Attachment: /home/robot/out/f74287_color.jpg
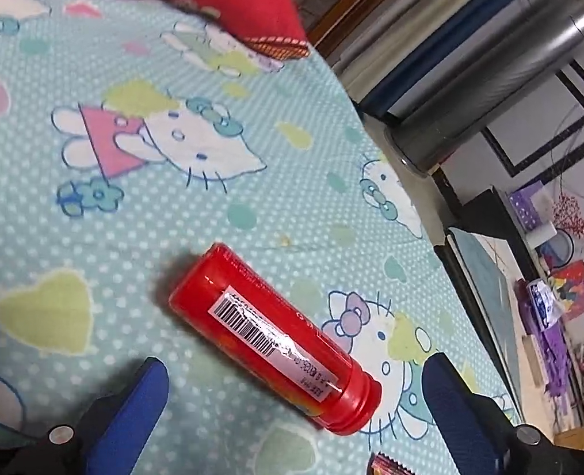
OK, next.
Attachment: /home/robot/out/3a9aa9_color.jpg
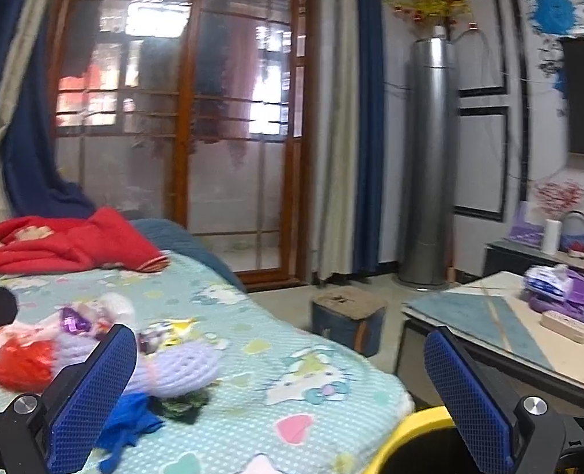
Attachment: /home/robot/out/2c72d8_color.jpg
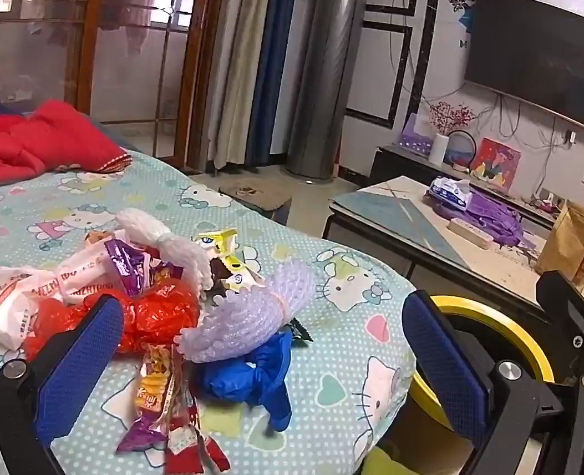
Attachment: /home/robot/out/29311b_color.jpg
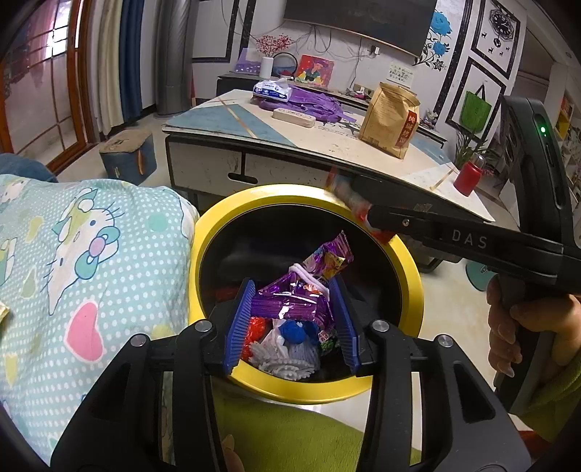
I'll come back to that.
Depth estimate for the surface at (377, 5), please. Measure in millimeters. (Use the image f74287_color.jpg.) 1620 millimeters
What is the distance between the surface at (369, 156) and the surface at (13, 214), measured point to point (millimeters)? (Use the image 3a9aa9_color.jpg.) 2018 millimeters
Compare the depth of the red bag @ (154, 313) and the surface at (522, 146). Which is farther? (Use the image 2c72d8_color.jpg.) The surface at (522, 146)
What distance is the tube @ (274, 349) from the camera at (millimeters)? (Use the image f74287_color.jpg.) 122 millimeters
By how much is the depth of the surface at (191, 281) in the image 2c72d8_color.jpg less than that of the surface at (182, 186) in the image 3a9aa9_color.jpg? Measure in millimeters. 1678 millimeters
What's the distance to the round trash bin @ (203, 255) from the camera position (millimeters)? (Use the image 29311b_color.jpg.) 227 millimeters
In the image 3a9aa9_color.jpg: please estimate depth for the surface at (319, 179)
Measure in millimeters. 2256 millimeters
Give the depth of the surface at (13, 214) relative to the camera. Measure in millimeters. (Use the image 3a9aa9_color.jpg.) 1083 millimeters
